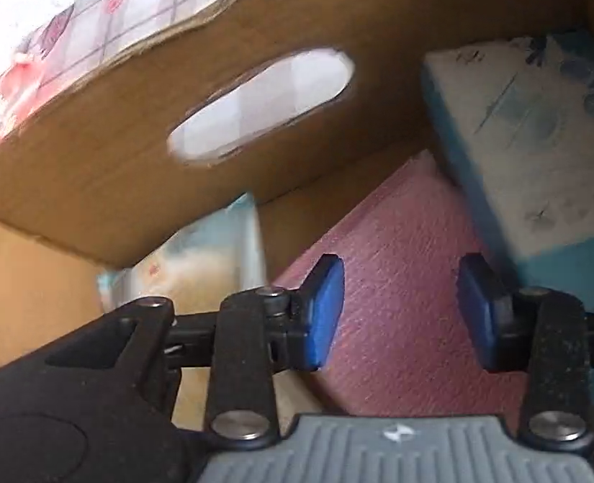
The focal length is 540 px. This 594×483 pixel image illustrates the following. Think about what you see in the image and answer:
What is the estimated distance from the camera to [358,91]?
0.192 m

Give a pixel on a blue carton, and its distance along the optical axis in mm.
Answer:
(564, 163), 144 mm

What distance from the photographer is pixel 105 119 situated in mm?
184

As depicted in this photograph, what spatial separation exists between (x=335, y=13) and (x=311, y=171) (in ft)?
0.270

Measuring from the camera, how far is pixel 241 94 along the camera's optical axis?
185mm

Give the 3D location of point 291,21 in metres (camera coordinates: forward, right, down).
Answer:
(0.159, -0.003, -0.069)

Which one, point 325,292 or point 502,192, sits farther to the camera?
point 502,192

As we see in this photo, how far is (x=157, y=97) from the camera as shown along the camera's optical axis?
17.9cm

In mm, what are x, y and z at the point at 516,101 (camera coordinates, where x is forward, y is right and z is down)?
(157, 70, -44)

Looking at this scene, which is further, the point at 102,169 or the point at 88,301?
the point at 88,301

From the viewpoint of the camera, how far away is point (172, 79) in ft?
0.568

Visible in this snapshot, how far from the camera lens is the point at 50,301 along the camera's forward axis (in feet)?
0.776

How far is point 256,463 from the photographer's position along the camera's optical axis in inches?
2.28

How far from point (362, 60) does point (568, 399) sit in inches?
5.69

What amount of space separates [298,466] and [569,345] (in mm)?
45

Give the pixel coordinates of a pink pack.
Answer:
(391,222)

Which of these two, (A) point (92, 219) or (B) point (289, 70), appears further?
(A) point (92, 219)

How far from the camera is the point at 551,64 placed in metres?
0.160

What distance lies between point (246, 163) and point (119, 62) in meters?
0.073

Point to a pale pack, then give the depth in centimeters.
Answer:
(204,257), 23.0 centimeters
